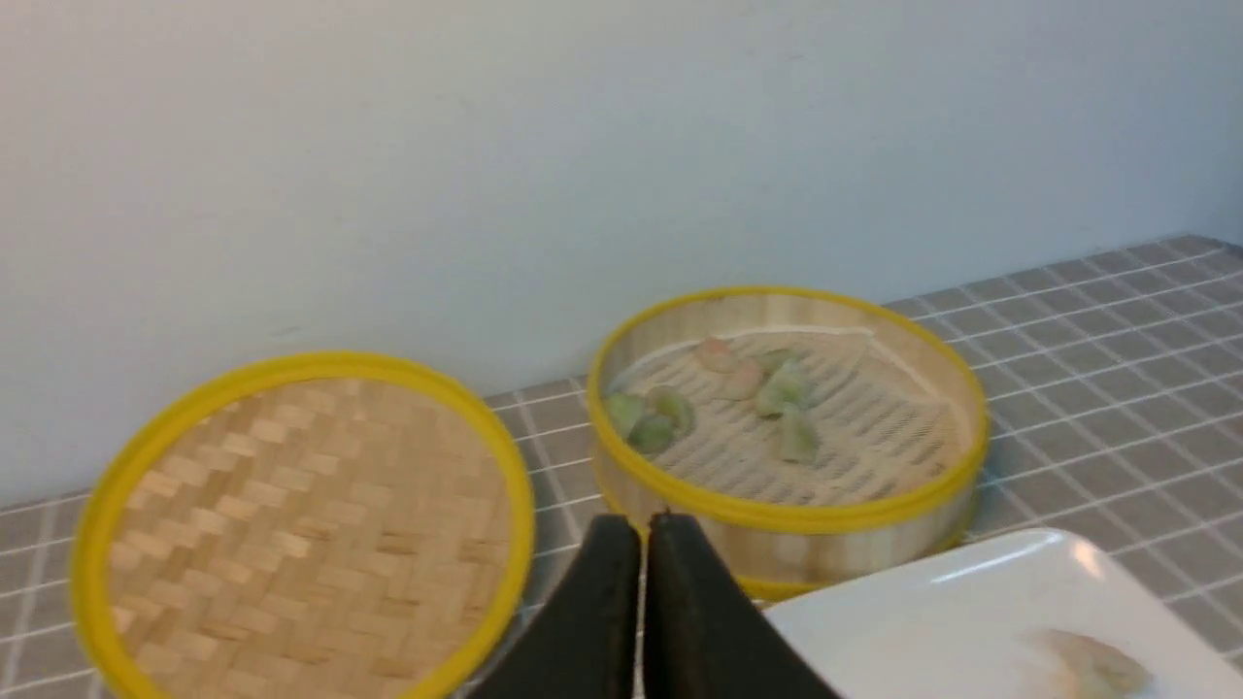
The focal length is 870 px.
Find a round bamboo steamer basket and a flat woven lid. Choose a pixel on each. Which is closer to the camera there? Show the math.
Round bamboo steamer basket: pixel (855, 515), depth ≈ 49.0 cm
Flat woven lid: pixel (302, 525), depth ≈ 55.1 cm
Compare the depths: 49.0 < 55.1
Closer: round bamboo steamer basket
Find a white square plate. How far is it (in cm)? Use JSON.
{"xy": [932, 602], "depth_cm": 50.8}
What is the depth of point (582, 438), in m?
0.662
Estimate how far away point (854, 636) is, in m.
0.491
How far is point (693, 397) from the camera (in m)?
0.640
